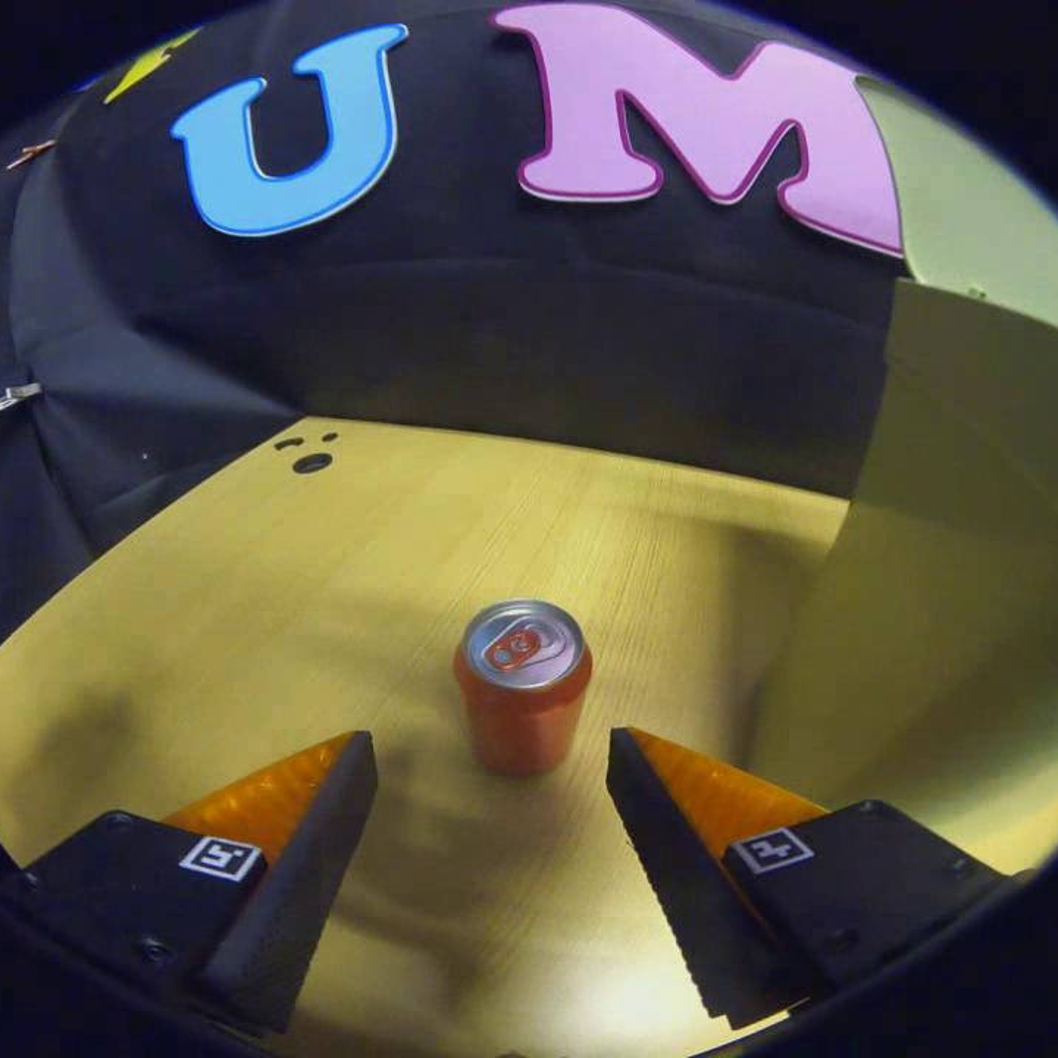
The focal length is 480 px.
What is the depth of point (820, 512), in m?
0.426
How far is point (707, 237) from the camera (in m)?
0.271
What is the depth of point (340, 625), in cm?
35.6
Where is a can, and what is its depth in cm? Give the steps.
Location: (525, 663)
Endpoints: (465, 701), (591, 671)
Span in the image = √((591 - 465)² + (701 - 671)²) = 130 px
Actual span ≈ 5.4 cm
Depth = focal length · actual span / span in the image = 480 · 5.4 / 130 = 19.9 cm
